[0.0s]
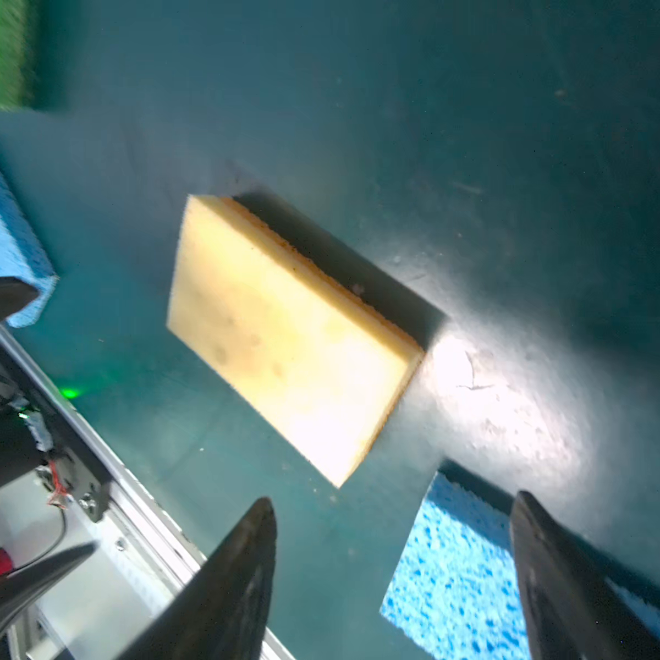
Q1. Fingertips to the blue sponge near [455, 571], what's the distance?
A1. approximately 79 millimetres

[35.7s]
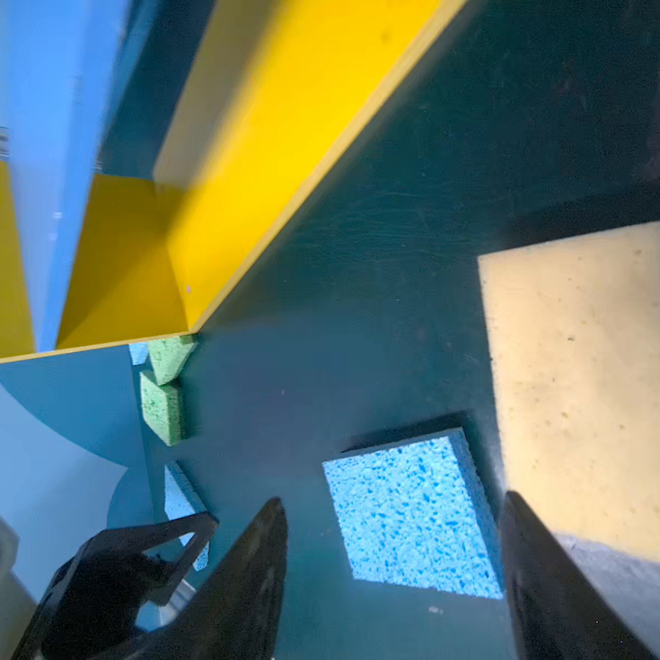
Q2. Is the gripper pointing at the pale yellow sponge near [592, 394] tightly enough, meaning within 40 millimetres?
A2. no

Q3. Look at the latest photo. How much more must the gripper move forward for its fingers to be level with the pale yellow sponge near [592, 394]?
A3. approximately 55 millimetres

